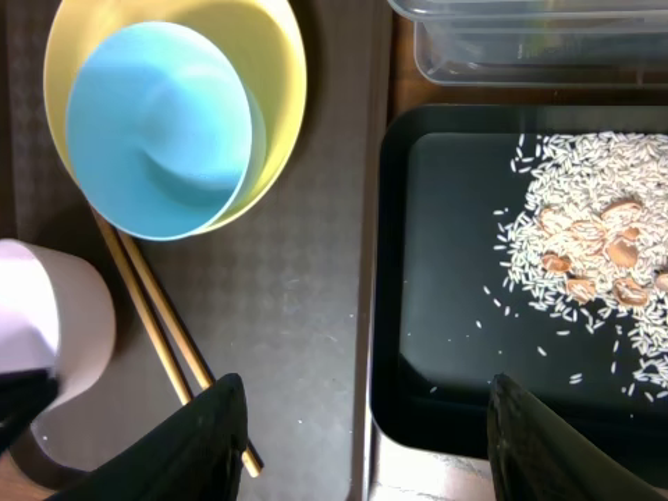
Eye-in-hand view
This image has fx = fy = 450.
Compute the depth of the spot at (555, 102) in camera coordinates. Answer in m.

It's 0.239 m away.

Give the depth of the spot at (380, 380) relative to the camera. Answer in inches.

Looks like 10.6 in.

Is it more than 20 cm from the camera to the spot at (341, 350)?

Yes

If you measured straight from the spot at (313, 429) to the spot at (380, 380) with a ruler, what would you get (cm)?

7.2 cm or so.

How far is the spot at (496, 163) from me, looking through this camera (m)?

Roughly 0.253 m from the viewpoint.

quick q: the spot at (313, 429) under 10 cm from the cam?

No

